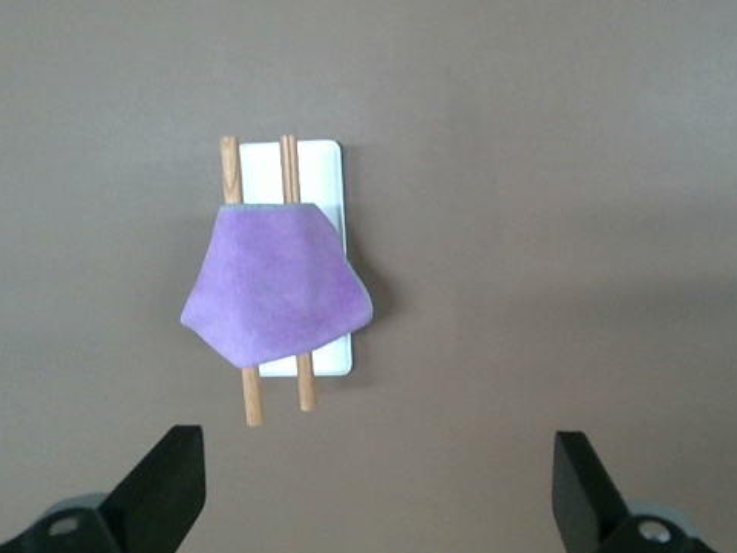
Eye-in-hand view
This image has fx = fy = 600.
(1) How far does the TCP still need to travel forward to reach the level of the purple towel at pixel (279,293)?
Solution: 32.6 centimeters
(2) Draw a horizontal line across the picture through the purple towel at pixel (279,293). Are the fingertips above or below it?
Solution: Below
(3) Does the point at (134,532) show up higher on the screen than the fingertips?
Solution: No
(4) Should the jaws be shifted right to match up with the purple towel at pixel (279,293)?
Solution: No
